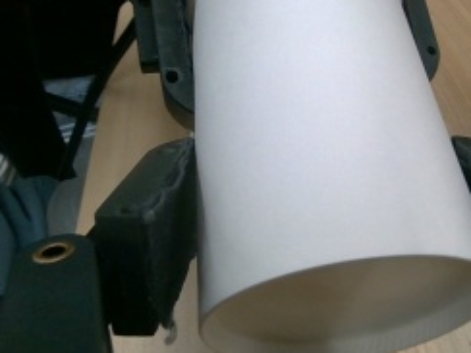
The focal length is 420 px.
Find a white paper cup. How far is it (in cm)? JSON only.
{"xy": [348, 265], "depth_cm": 6.2}
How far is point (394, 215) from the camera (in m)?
0.064
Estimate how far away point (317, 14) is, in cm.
8.5
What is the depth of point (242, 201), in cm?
7.0
